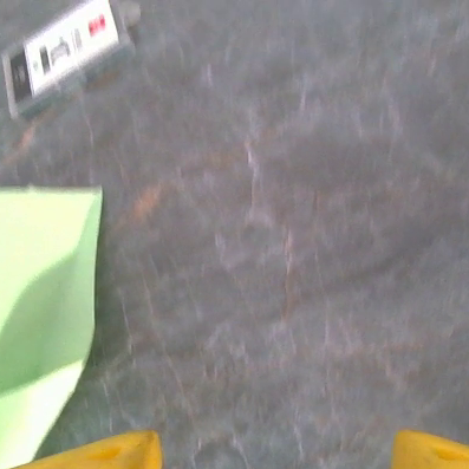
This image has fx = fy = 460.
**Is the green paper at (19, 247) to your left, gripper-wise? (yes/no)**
yes

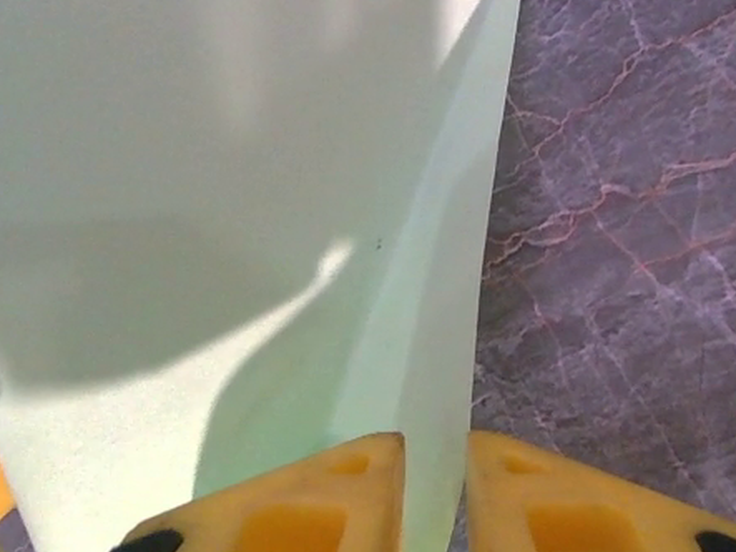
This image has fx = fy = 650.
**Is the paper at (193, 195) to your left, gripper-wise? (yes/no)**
yes

